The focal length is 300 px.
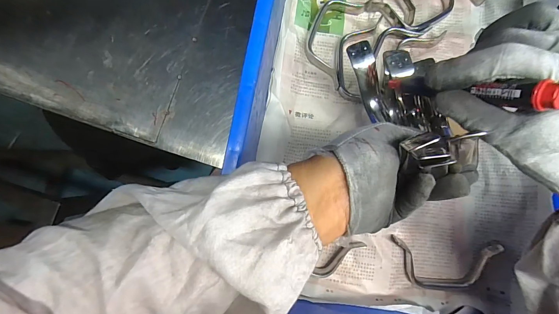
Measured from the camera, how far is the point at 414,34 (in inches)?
14.65

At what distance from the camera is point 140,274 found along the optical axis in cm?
17.9

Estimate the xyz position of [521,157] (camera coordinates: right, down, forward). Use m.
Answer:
(0.146, 0.000, 0.174)

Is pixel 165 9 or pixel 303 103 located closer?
pixel 303 103

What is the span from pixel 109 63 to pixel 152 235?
375mm

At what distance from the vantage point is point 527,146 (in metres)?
0.17

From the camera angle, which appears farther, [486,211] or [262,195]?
[486,211]

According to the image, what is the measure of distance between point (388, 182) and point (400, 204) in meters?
0.03

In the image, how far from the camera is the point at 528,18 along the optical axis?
0.574 feet

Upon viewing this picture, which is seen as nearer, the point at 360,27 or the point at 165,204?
the point at 165,204

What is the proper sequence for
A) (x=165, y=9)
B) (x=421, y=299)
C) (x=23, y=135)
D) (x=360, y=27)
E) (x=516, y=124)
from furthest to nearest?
(x=23, y=135) → (x=165, y=9) → (x=360, y=27) → (x=421, y=299) → (x=516, y=124)

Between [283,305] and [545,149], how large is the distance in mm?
174

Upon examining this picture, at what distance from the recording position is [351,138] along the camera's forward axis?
21.4 centimetres

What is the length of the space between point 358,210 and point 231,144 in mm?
115

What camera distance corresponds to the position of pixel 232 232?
17.5cm

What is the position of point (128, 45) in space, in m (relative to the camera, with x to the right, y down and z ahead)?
(-0.226, -0.168, 0.467)

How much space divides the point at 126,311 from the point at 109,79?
0.38 m

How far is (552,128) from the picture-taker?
15.9cm

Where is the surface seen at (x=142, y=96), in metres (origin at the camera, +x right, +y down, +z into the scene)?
(-0.203, -0.091, 0.466)

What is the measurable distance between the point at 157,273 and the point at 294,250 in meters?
0.08

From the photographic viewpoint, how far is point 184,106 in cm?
46.6

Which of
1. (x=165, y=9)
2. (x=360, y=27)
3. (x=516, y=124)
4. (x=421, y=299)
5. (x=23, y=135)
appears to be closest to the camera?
(x=516, y=124)

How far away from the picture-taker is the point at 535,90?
0.485 feet
